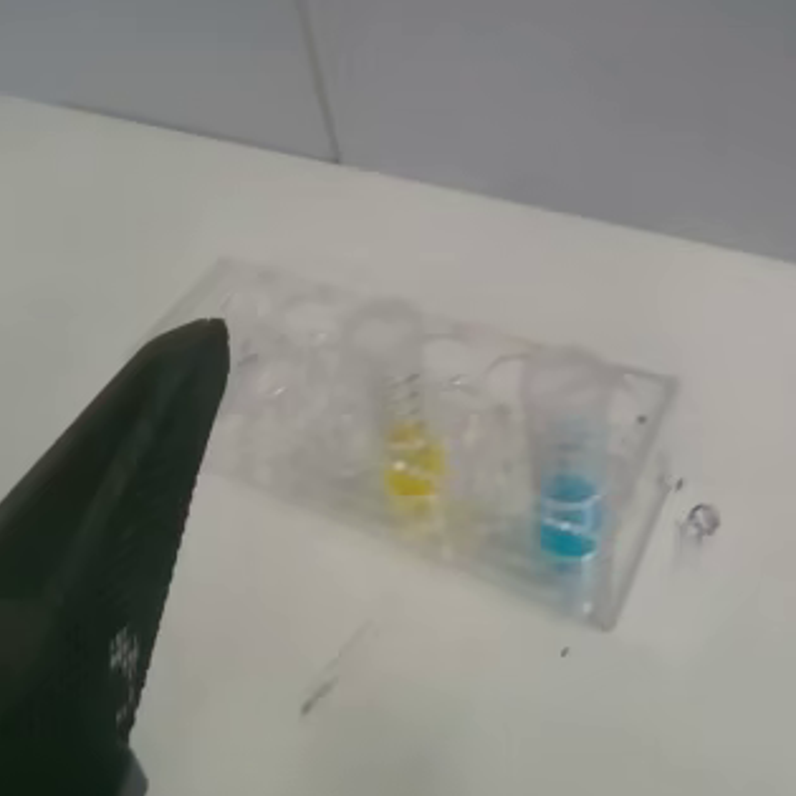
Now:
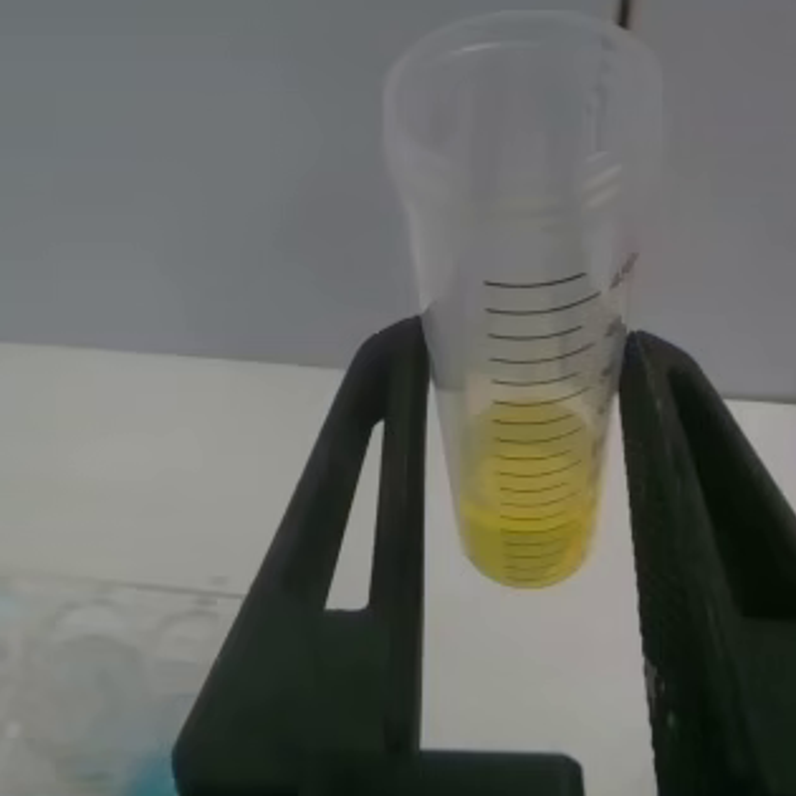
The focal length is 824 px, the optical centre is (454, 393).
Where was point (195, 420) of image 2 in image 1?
[575, 262]
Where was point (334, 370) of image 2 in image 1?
[702, 241]
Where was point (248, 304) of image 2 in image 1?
[643, 167]
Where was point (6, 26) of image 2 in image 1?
out of view
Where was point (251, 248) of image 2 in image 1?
[662, 114]
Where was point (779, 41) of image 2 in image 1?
out of view
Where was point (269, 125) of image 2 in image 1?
out of view
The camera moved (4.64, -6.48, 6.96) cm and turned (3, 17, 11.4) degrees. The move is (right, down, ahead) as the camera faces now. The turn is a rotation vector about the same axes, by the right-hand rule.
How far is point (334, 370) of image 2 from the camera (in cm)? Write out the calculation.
Same point in image 1: (702, 241)
Lens distortion: small
Corrected for the turn = (702, 241) rotated by (-3, -17, -11.4) degrees = (422, 270)
Disparity in y = 270 - 370 = -100 px
Pixels from centre = 270 - 393 = -123 px
Depth = (focal length * move down - pixels from centre * move ahead) / disparity = (824 * (-6.48) - (-123) * 6.96) / (-100) = (-5339.52 - (-856.08)) / (-100) = -4483.44 / (-100) = 44.8 cm
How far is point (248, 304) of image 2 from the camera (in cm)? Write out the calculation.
Same point in image 1: (643, 167)
Lens distortion: small
Corrected for the turn = (643, 167) rotated by (-3, -17, -11.4) degrees = (353, 208)
Disparity in x = 353 - 248 = 105 px
Pixels from centre = 353 - 454 = -101 px
Depth = (focal length * move right - pixels from centre * move ahead) / disparity = (824 * 4.64 - (-101) * 6.96) / 105 = (3823.36 - (-702.96)) / 105 = 4526.32 / 105 = 43.1 cm
